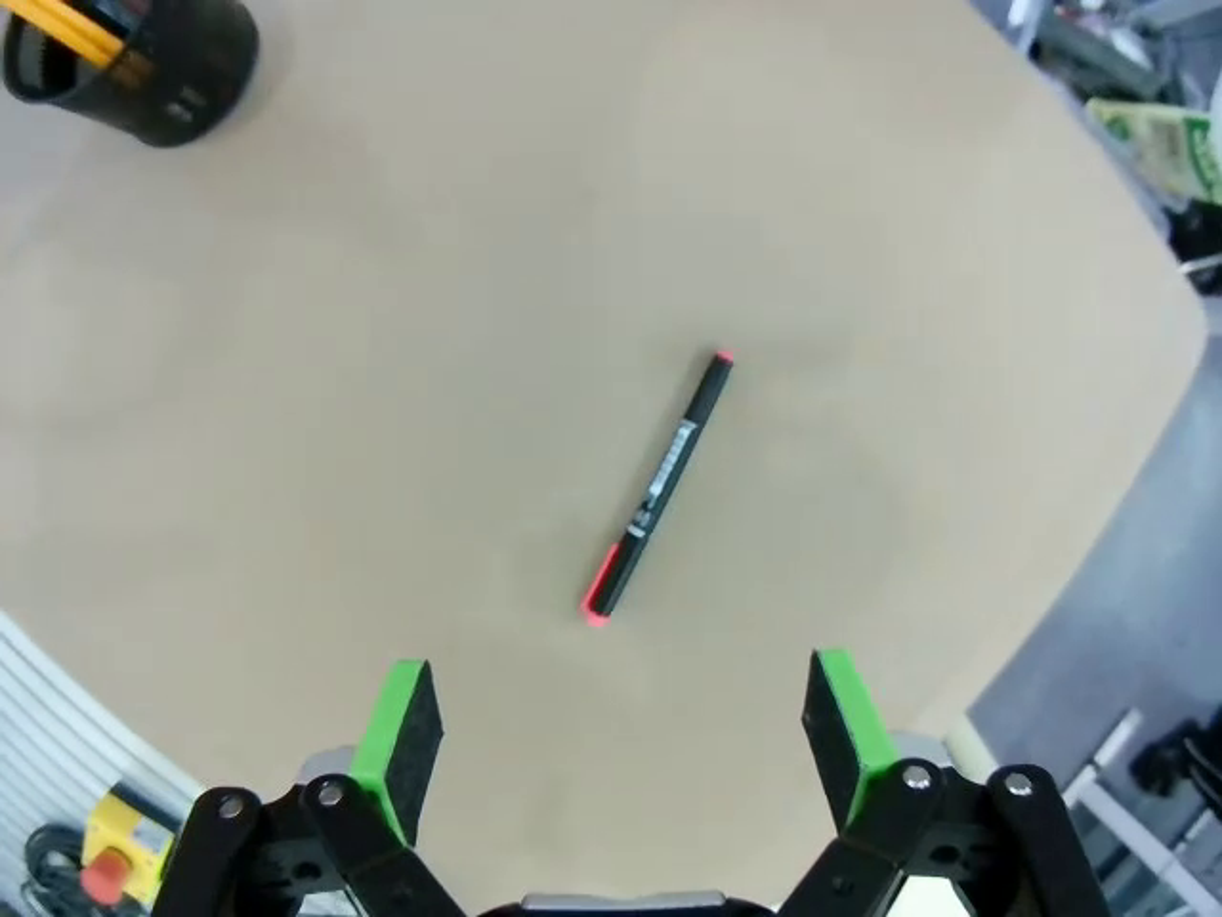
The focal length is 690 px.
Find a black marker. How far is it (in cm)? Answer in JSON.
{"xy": [625, 553], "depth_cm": 30.6}
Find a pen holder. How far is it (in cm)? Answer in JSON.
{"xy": [180, 71], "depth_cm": 20.7}
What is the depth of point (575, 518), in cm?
31.1
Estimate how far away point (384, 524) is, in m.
0.305
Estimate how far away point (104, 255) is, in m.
0.265
